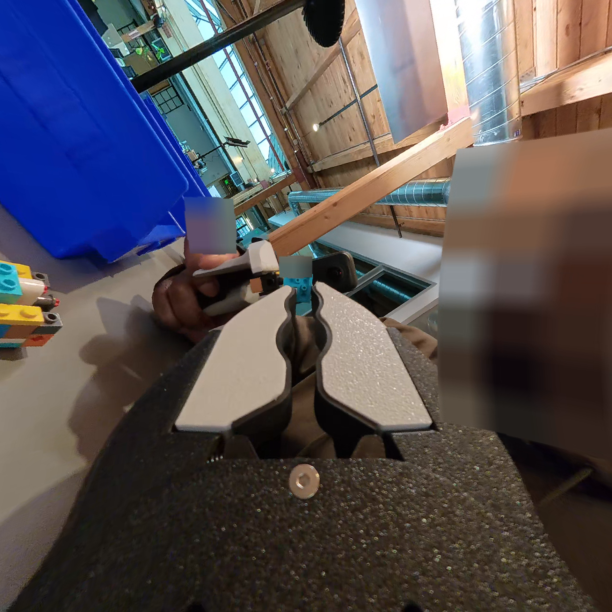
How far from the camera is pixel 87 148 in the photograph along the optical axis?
0.154 meters

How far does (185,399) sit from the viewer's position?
0.229 ft

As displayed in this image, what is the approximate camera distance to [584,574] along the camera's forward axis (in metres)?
0.175

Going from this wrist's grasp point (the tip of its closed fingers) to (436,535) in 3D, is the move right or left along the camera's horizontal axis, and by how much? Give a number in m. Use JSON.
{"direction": "right", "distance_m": 0.023}

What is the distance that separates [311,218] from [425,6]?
1.622 meters

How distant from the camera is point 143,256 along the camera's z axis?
31.9cm

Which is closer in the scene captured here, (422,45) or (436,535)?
(436,535)

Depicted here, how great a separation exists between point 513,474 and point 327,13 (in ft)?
6.205

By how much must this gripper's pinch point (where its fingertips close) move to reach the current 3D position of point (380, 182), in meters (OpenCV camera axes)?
(0.539, -0.888, 1.721)

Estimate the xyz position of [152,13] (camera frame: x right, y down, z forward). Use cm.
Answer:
(-290.6, -552.0, 485.1)

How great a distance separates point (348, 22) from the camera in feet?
9.003

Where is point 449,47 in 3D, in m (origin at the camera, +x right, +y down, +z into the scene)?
(0.992, -1.782, 1.774)

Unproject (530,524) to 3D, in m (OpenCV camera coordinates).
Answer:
(0.041, 0.040, 0.047)

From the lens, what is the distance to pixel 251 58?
4857 millimetres

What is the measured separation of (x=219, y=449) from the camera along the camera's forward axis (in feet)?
0.200

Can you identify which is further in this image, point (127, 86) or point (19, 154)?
point (127, 86)

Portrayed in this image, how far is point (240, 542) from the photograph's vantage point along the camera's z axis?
0.138 feet

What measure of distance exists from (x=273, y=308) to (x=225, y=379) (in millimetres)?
38

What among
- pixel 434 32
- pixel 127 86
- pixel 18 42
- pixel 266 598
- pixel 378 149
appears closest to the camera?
pixel 266 598

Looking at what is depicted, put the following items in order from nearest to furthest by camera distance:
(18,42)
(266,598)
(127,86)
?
(266,598) < (18,42) < (127,86)

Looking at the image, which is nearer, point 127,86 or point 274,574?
point 274,574

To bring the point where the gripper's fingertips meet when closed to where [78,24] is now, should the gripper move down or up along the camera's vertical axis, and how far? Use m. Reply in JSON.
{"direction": "up", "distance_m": 0.139}

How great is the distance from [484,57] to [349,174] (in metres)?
3.548

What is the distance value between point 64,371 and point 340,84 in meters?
5.008

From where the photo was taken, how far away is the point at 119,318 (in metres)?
0.200

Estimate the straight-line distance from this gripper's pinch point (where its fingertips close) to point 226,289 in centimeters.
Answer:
10.3

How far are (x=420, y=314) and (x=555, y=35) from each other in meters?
2.105
